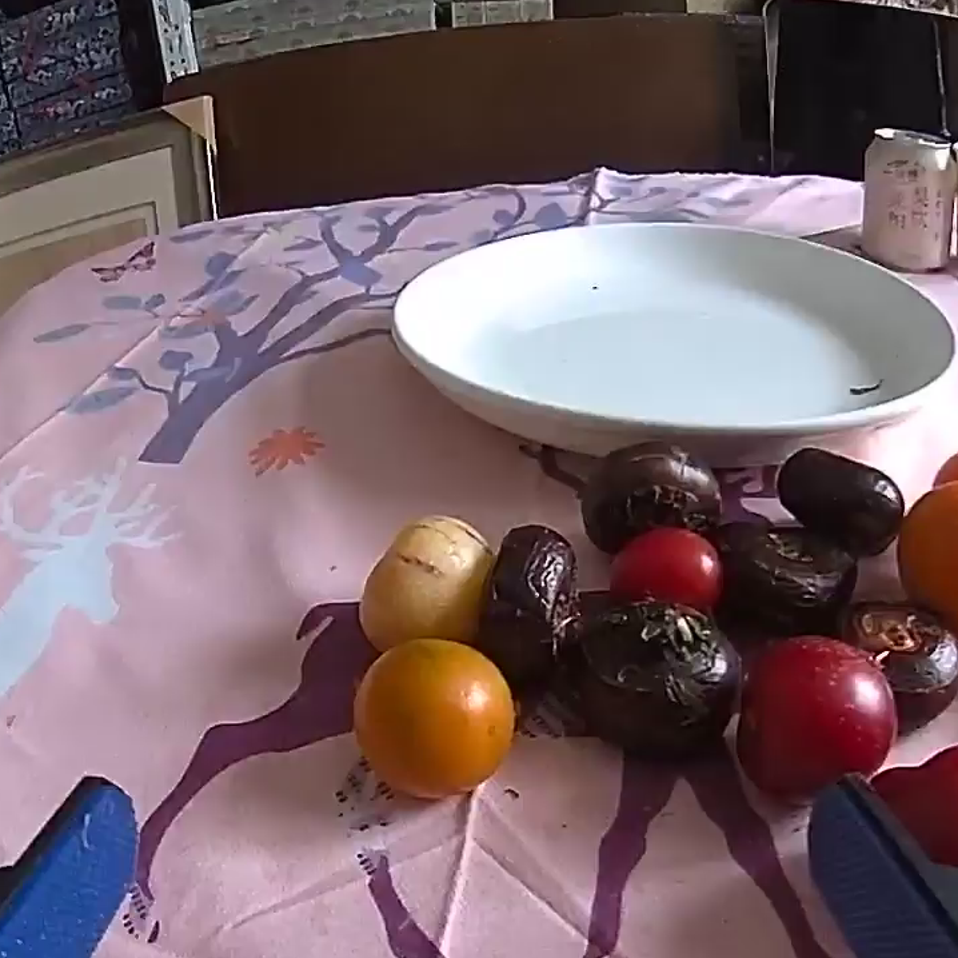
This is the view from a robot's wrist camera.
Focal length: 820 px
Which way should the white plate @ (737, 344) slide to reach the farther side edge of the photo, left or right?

Left

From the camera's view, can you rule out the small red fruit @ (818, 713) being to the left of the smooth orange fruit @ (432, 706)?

Yes

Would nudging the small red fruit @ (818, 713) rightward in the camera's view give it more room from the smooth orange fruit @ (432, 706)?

Yes

